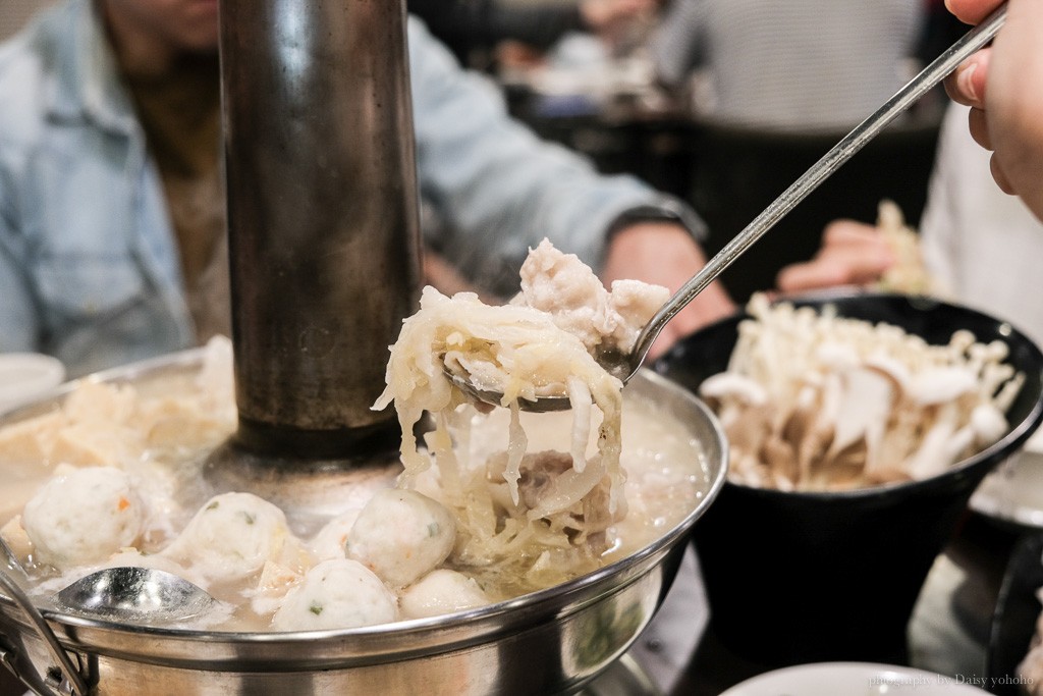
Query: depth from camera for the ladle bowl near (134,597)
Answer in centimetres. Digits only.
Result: 51
